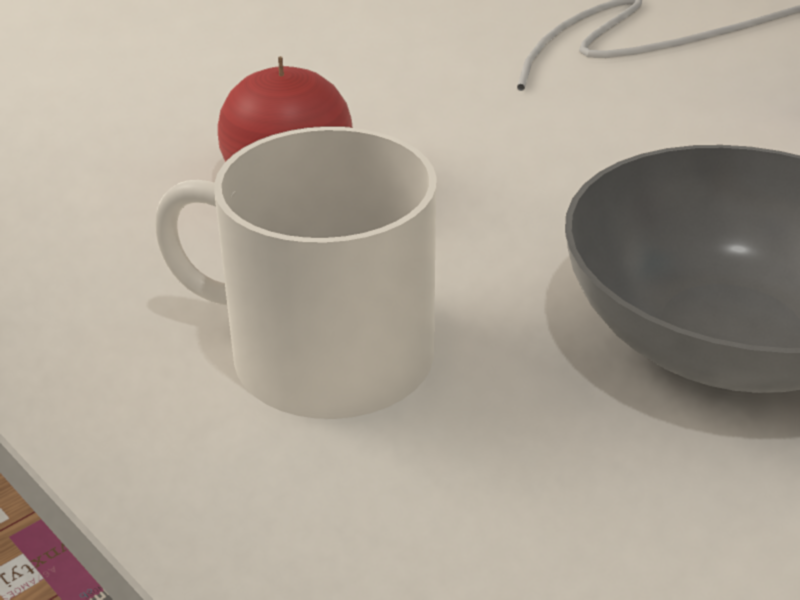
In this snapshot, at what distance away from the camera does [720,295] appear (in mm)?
573

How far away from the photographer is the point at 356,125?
71.9 cm

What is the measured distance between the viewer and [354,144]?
53.0 cm

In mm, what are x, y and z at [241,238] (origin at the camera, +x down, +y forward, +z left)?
(-24, 471, 62)

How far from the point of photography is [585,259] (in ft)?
1.808

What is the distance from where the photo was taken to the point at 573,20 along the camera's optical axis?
82.9 centimetres

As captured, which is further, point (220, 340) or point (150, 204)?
point (150, 204)

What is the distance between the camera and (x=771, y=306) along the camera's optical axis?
56.6 centimetres

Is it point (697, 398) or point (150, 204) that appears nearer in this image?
point (697, 398)

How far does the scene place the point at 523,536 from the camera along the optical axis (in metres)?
0.457

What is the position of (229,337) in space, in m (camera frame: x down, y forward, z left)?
(0.017, 0.556, 0.079)

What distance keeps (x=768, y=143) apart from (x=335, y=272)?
34.3 centimetres

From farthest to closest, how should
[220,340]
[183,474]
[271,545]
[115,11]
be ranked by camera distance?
[115,11], [220,340], [183,474], [271,545]

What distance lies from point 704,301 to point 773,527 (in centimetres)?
13.9

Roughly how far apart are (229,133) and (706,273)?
251 millimetres

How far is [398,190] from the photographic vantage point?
53.2 centimetres

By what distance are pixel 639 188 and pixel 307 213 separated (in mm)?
164

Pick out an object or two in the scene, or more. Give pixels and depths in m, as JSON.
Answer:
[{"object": "mug", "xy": [320, 293], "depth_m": 0.471}]
